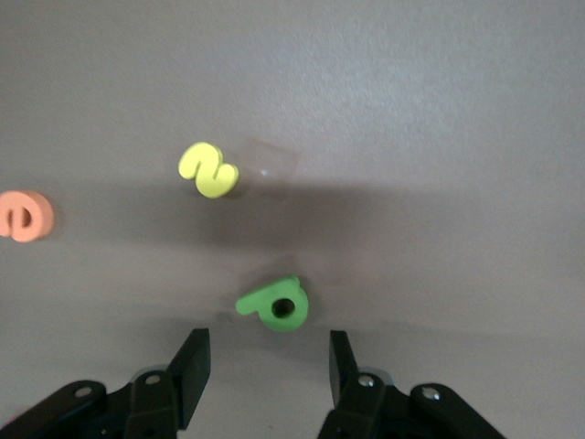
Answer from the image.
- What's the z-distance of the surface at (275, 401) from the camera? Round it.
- It's about 7 in away.
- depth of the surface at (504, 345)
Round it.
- Depth: 7 in.
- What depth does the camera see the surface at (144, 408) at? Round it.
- 4 in or so.
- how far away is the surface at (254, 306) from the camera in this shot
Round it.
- 7 in from the camera.
